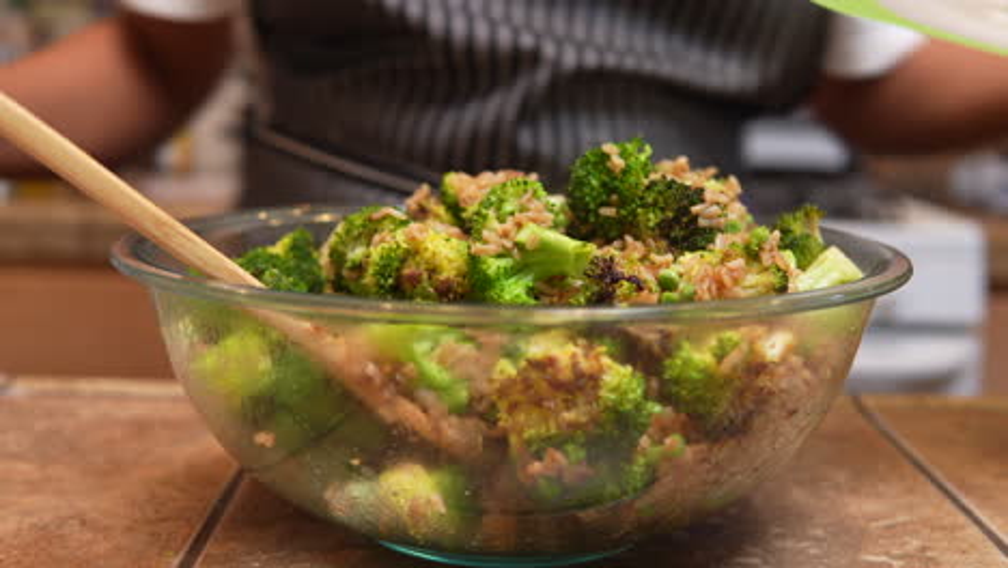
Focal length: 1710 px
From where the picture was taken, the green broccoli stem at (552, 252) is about 64.2 cm away.
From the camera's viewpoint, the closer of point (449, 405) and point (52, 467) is point (449, 405).
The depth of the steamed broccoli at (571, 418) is 58.8 cm.
